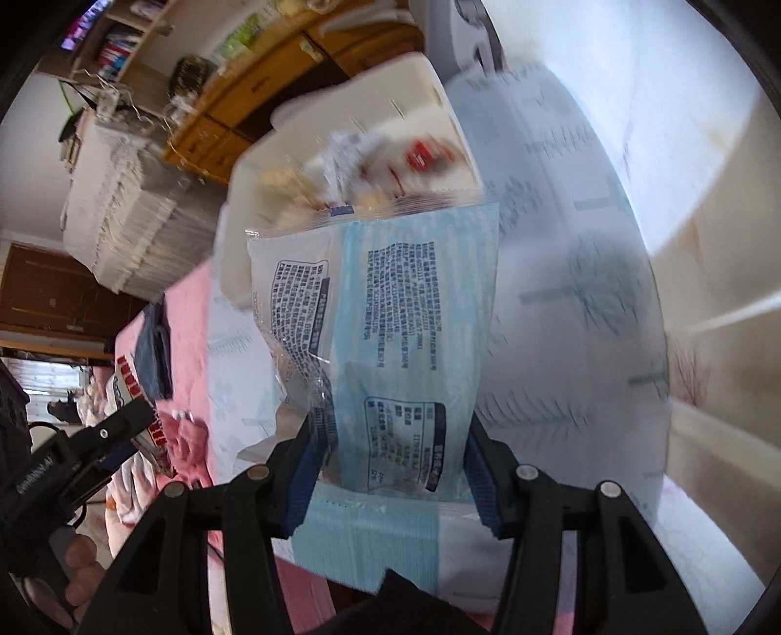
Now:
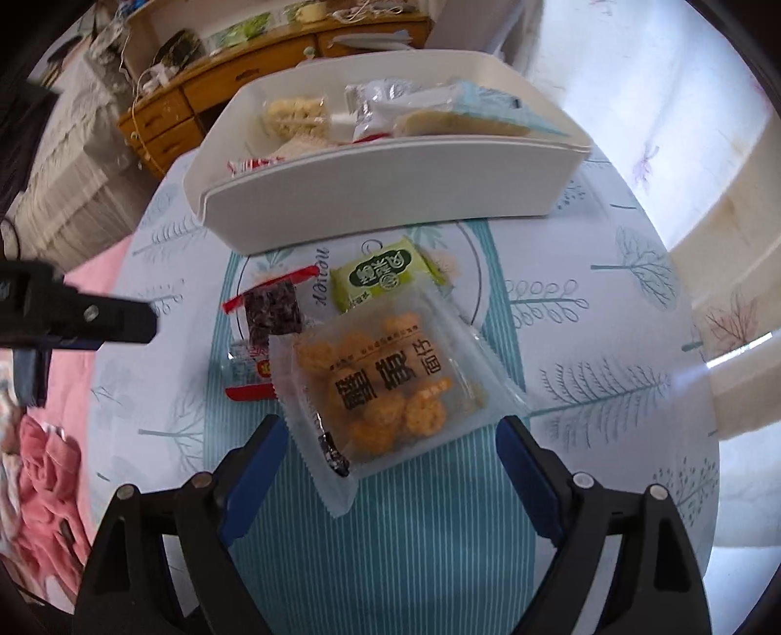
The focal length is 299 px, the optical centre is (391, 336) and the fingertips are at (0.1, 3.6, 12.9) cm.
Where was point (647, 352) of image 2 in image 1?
[575, 384]
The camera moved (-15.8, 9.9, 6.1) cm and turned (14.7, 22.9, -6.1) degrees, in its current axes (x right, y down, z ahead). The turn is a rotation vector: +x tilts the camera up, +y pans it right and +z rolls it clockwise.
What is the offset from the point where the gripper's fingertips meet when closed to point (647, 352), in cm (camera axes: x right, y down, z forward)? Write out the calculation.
Match in image 1: (575, 384)
Lens distortion: too large to triangulate
Estimated depth ≈ 17.6 cm
Right of the camera ≈ 20.8 cm
Down from the camera ≈ 1.3 cm
From the fingertips = (right, down, depth) - fingertips = (20.8, 1.3, 17.6) - (0.1, 3.6, 12.9) = (20.7, -2.3, 4.7) cm
Between the fingers? no
